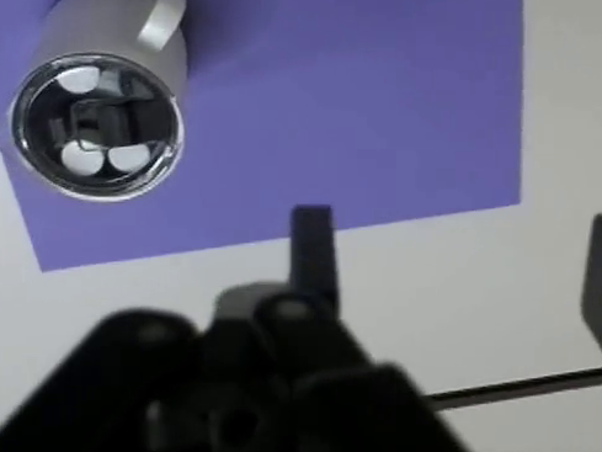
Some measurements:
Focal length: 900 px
For the lid at (97, 123), the width is 82 millimetres.
The depth of the lid at (97, 123) is 452 millimetres.
